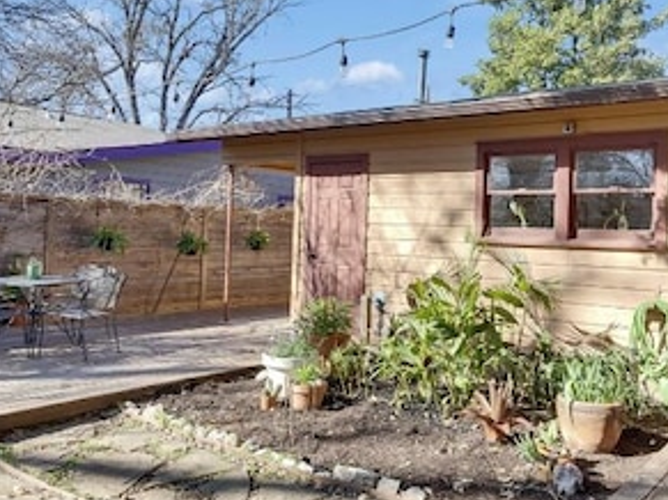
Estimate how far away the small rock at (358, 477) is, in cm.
354.1
